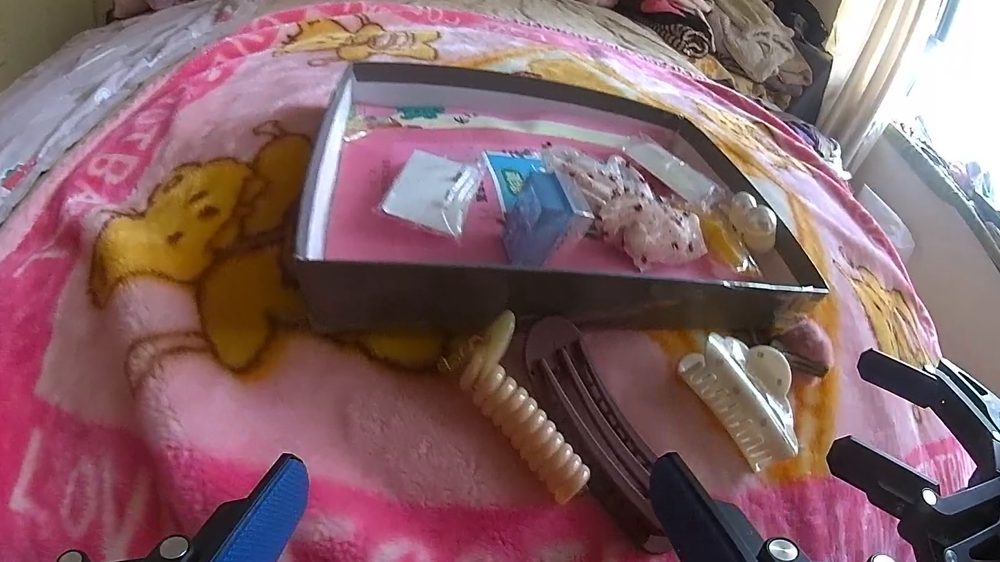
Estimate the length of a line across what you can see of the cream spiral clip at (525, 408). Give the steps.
True size ≈ 7.1 cm
Edges: (473, 338), (584, 488)
Size in the image = √((584 − 473)² + (488 − 338)²) = 187 px
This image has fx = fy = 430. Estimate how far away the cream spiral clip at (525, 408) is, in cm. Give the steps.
Distance from the camera = focal length × true size / size in the image = 430 × 7.1 / 187 = 16.3 cm
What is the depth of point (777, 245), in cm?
24.6
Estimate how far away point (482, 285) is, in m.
0.154
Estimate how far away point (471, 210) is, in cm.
22.2
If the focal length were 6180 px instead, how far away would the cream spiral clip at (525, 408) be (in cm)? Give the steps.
Distance from the camera = focal length × true size / size in the image = 6180 × 7.1 / 187 = 234.6 cm
